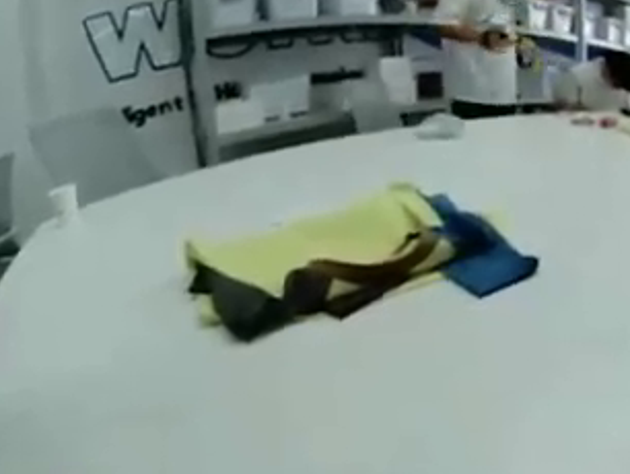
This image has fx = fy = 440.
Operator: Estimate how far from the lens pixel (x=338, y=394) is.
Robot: Pixel (x=338, y=394) sits about 27.8 centimetres away.
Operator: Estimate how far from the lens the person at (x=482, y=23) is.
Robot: The person at (x=482, y=23) sits about 151.8 centimetres away.
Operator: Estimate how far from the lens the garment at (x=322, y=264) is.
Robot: The garment at (x=322, y=264) sits about 39.4 centimetres away.
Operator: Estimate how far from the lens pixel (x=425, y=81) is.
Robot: Pixel (x=425, y=81) sits about 297.5 centimetres away.
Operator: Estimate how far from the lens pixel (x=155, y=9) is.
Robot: Pixel (x=155, y=9) sits about 234.0 centimetres away.
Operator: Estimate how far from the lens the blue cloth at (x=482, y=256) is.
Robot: The blue cloth at (x=482, y=256) sits about 42.4 centimetres away.
